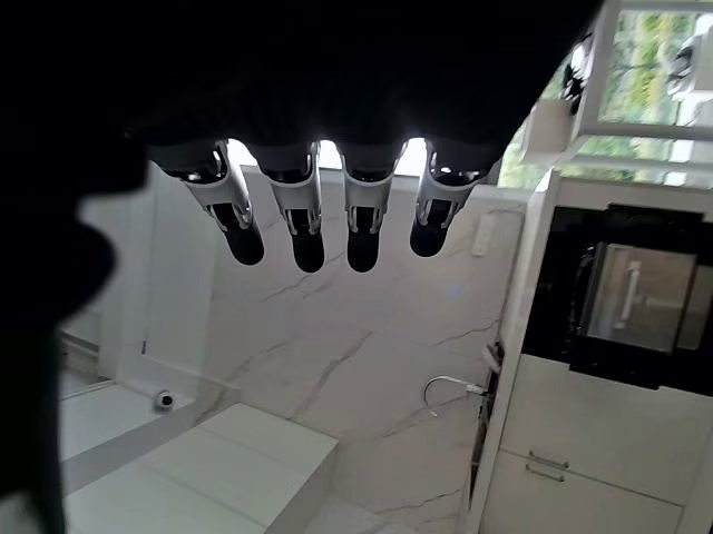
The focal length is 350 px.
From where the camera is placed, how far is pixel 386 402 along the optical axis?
1.229m

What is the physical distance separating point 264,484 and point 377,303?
648 mm

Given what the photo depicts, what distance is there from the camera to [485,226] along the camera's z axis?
108.3 centimetres

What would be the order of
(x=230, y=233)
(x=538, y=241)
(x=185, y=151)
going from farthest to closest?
(x=538, y=241) > (x=230, y=233) > (x=185, y=151)

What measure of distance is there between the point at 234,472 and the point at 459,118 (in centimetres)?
117.4

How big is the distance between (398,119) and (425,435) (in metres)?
1.290

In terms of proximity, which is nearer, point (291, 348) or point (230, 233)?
point (230, 233)

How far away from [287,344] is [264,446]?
359 millimetres

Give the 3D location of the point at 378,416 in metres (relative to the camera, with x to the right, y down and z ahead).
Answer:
(0.136, 0.467, 1.240)

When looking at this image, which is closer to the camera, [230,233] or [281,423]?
[230,233]

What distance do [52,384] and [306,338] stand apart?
1256mm

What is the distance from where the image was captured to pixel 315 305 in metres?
1.296

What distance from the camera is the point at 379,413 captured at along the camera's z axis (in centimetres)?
123.8

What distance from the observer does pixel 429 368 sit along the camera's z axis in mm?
1175

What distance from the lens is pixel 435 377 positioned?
116.8 cm

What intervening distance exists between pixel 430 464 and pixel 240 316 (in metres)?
0.882

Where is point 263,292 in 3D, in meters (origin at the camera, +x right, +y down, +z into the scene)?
(-0.296, 0.030, 1.362)

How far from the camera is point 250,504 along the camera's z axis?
0.927 m

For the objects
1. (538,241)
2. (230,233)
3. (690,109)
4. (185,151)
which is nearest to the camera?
(185,151)

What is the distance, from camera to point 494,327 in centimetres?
108.8

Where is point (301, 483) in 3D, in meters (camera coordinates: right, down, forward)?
(-0.111, 0.579, 1.024)

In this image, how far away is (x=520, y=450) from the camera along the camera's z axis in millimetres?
894
